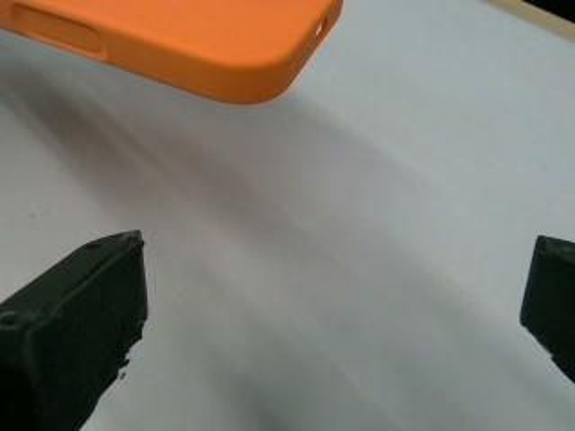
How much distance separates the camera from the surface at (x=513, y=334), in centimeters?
15 centimeters
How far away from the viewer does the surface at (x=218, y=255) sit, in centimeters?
16 centimeters
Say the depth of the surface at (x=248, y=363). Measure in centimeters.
14 centimeters
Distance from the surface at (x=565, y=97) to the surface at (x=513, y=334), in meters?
0.19 meters
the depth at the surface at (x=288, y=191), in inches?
7 inches
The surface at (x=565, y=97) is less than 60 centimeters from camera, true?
yes
